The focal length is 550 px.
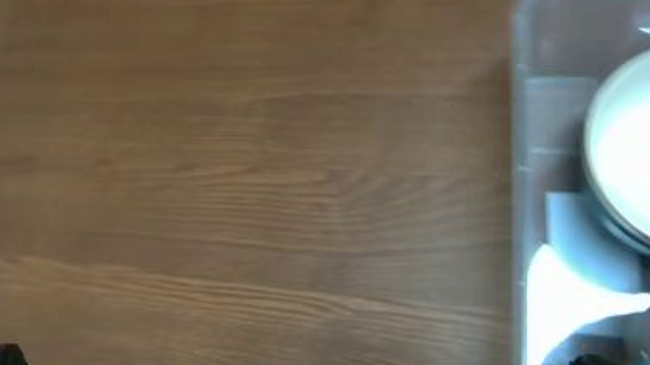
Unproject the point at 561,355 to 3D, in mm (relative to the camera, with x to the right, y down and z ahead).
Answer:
(198, 146, 466)

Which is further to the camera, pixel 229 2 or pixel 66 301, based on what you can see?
pixel 229 2

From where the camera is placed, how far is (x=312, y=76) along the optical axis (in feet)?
1.973

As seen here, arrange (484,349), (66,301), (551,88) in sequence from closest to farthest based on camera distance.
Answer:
1. (484,349)
2. (551,88)
3. (66,301)

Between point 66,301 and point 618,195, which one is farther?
point 66,301

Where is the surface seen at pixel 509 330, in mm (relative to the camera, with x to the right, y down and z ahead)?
(160, 129, 483)

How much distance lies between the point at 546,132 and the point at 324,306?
0.268 m

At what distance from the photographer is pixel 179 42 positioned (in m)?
0.653

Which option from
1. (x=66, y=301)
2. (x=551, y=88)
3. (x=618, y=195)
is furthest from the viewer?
(x=66, y=301)

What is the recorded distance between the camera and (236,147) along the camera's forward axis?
59.3 cm

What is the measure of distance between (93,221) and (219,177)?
6.08 inches

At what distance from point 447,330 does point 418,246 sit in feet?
0.263

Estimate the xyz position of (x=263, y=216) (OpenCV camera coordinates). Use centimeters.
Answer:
(-6.4, 3.5, 56.2)

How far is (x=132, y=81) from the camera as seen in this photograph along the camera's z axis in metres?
0.650

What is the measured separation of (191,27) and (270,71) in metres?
0.126

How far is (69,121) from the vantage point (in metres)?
0.651

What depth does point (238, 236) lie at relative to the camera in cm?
56.1

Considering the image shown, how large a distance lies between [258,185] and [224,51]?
17.6 centimetres

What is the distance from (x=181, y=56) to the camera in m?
0.646

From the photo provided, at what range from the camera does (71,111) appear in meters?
0.656

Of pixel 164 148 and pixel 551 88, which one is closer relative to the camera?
pixel 551 88

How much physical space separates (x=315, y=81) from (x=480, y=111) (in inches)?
6.94

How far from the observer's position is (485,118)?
0.546 m
